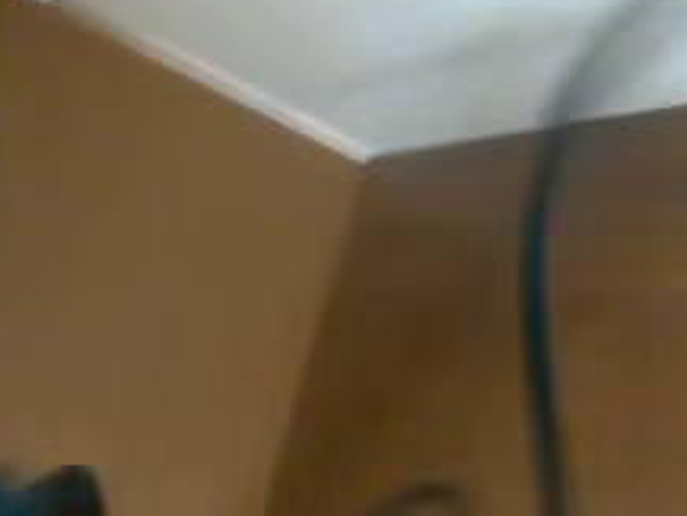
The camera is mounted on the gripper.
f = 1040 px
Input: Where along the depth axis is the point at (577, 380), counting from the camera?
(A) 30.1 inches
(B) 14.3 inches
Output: A
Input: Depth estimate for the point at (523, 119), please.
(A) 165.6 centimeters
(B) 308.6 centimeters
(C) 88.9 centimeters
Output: C
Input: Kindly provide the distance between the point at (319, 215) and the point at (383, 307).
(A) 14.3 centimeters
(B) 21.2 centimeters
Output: A
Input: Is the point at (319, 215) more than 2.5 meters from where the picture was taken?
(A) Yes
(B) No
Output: B
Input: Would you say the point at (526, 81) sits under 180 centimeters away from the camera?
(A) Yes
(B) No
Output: A
